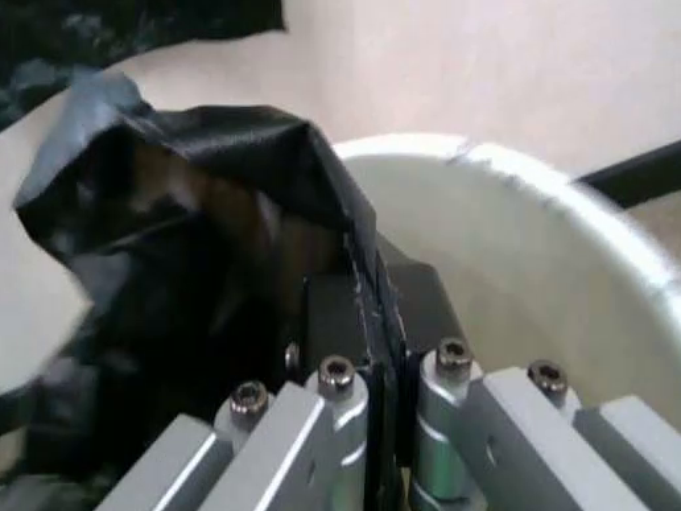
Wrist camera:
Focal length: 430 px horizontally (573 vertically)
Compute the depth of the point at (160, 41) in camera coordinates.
Looks like 34.0 cm.
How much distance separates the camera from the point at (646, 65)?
Maybe 44.8 cm.
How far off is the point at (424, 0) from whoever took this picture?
Depth: 37.9 cm.
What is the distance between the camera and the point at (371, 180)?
It's roughly 22.9 cm from the lens.
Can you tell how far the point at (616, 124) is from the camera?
47.7 cm.
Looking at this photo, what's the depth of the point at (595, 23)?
Close to 41.6 cm.
